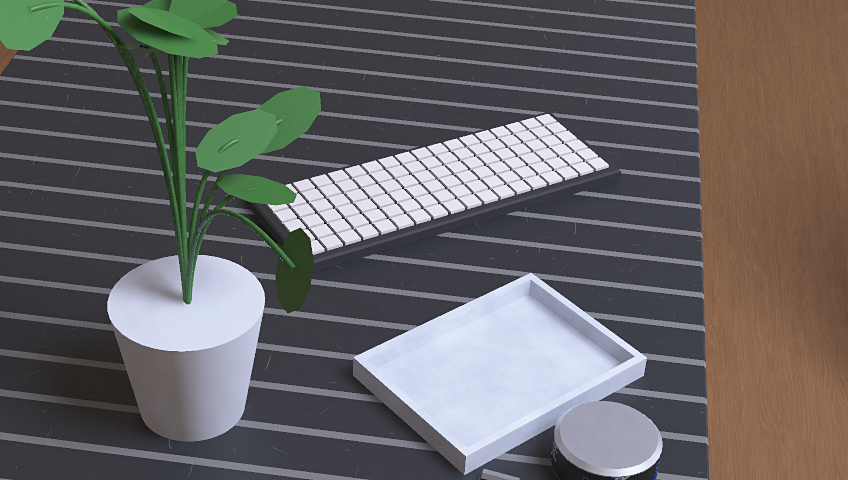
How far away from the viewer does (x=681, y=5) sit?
73.28 inches

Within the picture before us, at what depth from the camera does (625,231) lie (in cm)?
146.3

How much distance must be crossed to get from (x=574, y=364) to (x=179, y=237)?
370 mm

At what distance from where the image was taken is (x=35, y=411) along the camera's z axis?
121.9cm

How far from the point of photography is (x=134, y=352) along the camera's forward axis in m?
1.138

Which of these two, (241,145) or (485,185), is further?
(485,185)

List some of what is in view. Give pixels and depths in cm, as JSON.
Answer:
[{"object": "can", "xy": [605, 443], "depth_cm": 116.9}, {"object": "tray", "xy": [497, 370], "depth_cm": 128.2}]

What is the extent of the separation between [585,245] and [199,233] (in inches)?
18.46

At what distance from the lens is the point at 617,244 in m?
1.445

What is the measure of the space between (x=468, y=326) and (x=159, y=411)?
0.965 feet

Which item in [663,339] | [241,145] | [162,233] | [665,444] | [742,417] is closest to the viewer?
[241,145]

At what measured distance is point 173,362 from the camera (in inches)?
44.49

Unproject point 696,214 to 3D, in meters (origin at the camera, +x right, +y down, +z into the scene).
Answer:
(0.270, -0.025, 1.492)

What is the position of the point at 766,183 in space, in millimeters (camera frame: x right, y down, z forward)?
(723, -119, 3178)

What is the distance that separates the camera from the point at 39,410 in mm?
1220

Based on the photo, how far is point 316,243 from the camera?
4.575 feet

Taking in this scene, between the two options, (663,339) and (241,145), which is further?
(663,339)

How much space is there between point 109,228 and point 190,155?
0.477ft
